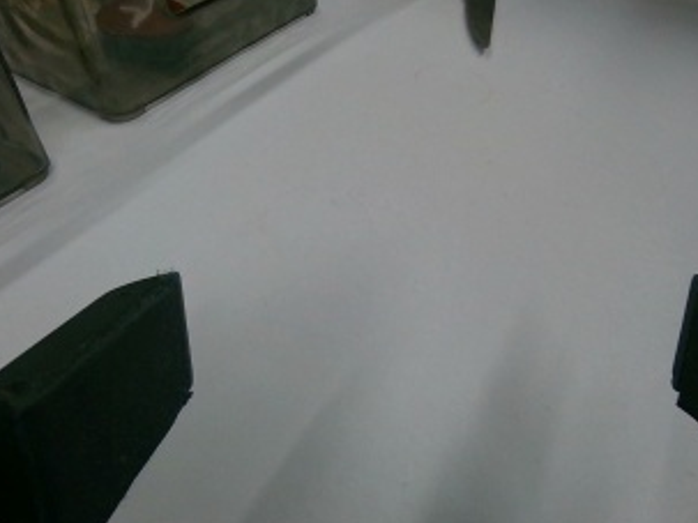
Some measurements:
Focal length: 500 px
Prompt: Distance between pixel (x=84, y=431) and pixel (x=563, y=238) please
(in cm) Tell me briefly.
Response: ~17.2 cm

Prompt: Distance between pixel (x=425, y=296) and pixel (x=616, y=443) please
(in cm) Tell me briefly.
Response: ~7.1 cm

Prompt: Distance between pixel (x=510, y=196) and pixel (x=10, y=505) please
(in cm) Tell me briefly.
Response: ~18.5 cm

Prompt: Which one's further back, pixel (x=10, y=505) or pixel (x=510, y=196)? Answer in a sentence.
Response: Pixel (x=510, y=196), it's more distant.

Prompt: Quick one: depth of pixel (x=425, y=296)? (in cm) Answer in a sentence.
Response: I'd say 16.6 cm.

